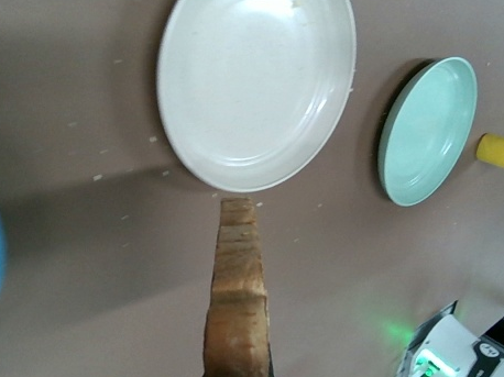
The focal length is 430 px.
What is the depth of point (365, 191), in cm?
56.4
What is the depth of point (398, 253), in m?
0.706
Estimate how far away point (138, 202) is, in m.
0.347
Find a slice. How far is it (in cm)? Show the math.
Pixel: (240, 299)
Endpoints: (205, 330), (267, 330)
Apparent span = 267 - 205 = 62 px
True span ~ 1.8 cm
Depth = focal length * true span / apparent span = 430 * 1.8 / 62 = 12.5 cm
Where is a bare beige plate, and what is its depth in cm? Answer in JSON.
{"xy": [254, 61], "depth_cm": 35.4}
